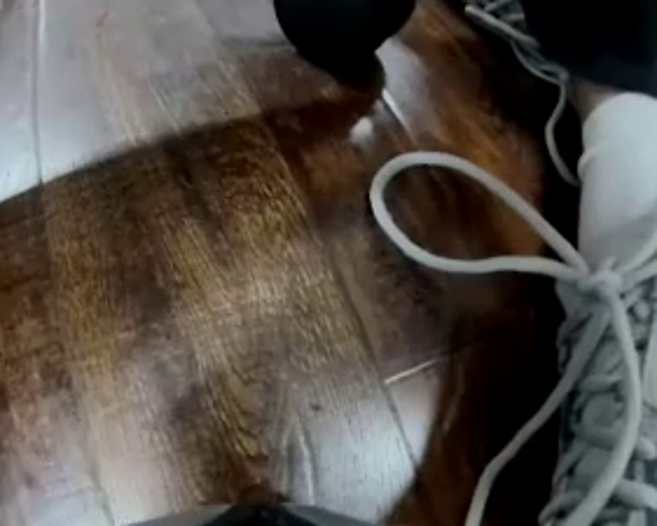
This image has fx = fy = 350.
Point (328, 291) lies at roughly 5.1 inches from the camera.
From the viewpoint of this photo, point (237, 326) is 4.5 inches away.
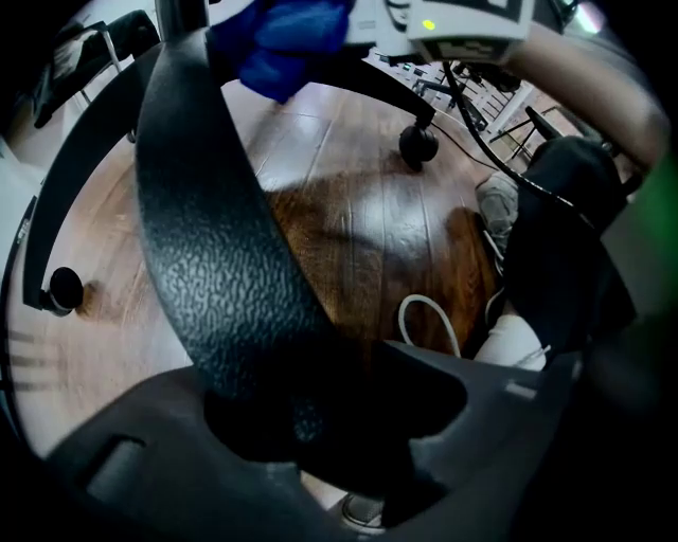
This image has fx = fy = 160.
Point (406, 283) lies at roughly 6.3 inches from the camera.
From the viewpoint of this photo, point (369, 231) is 6.9 inches away.
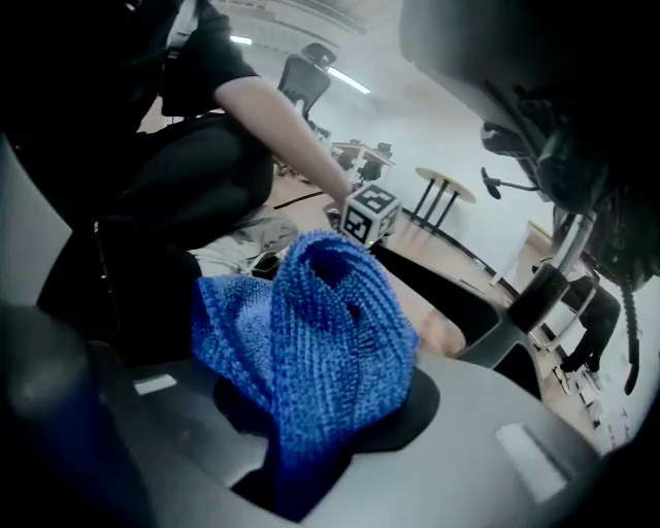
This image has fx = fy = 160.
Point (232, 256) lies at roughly 7.6 inches from the camera.
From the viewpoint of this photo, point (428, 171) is 70.9 inches away.
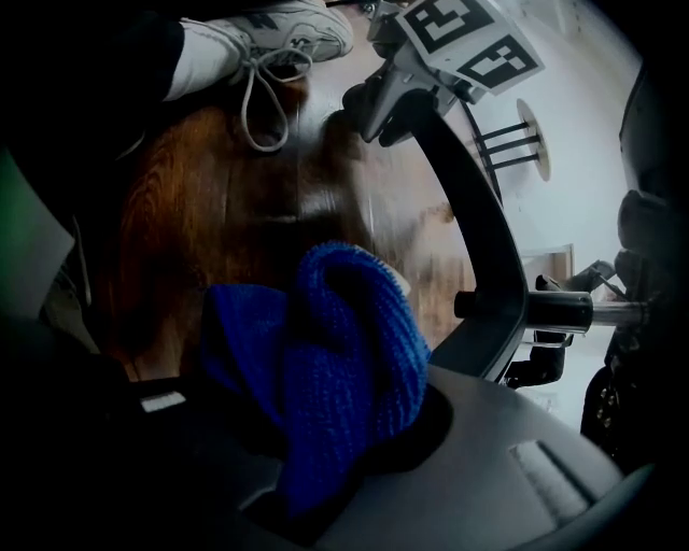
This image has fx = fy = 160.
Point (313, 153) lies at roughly 6.4 inches from the camera.
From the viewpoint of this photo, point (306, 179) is 6.3 inches away.
